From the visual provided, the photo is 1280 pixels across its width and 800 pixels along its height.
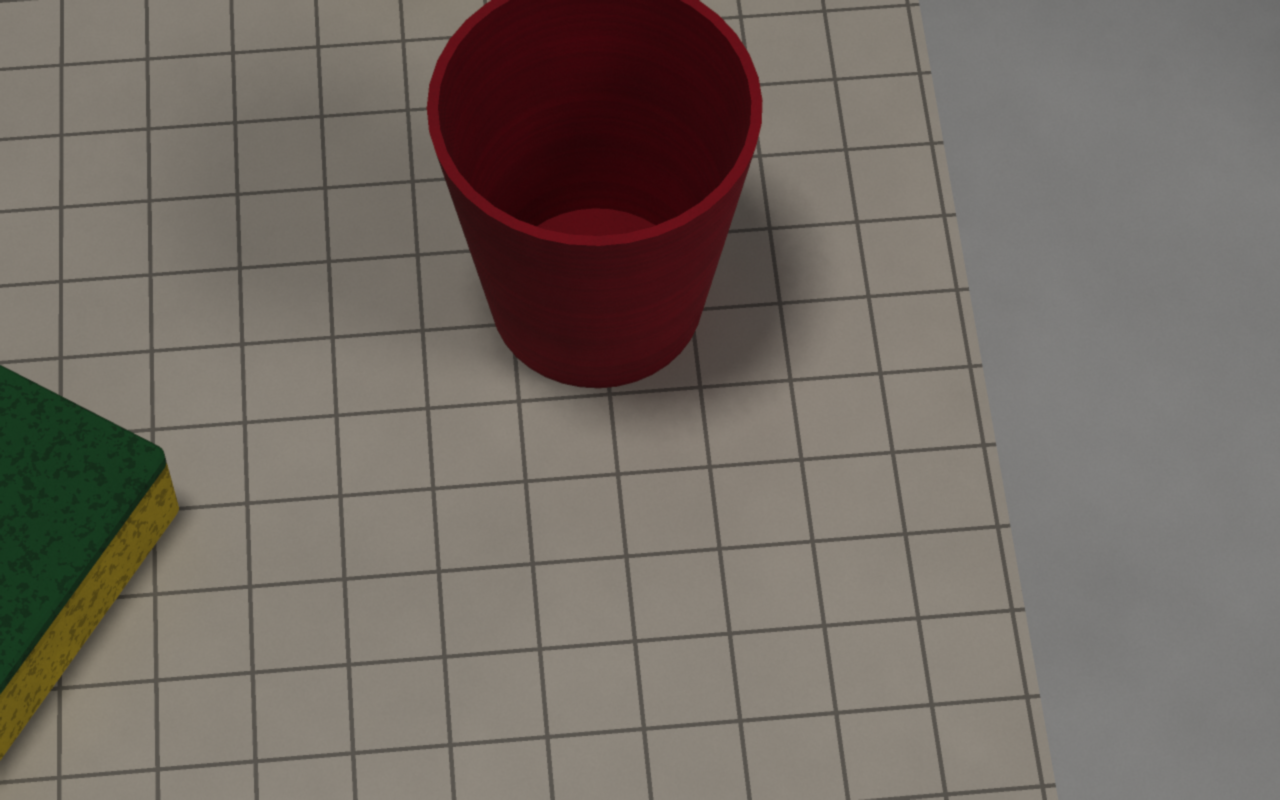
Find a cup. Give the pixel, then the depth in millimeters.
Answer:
(595, 164), 864 millimeters

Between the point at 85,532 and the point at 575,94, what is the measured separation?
0.603ft

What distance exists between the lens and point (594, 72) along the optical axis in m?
0.83

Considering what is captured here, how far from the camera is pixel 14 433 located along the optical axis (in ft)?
2.64

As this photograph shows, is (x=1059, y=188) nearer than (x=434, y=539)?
No

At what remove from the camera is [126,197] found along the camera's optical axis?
0.88 meters

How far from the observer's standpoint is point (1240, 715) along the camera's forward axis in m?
0.81

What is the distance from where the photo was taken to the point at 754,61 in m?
0.91

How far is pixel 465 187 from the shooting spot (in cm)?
77.2

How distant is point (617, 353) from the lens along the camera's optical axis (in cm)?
83.1

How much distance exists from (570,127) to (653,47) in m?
0.04

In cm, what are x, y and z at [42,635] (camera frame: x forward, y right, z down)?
(78.1, -15.7, 6.2)

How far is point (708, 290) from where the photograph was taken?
842mm

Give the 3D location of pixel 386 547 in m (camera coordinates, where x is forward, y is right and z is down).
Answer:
(0.827, -0.070, 0.041)

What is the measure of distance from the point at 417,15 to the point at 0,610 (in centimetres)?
24.3

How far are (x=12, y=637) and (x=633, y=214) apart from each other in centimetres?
22.4

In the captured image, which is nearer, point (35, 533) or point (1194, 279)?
point (35, 533)
